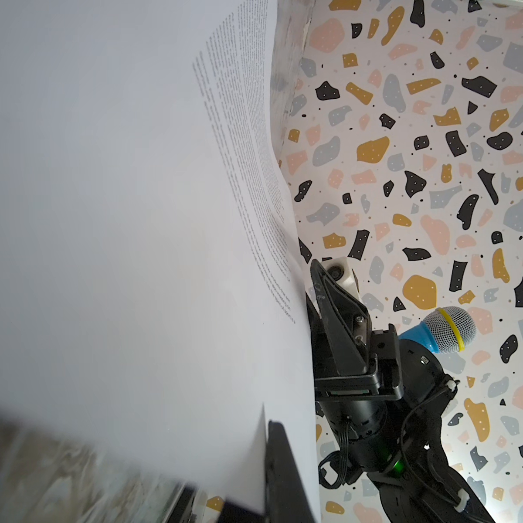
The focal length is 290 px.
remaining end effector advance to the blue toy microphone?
0.21 m.
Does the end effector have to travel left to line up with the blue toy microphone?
Nope.
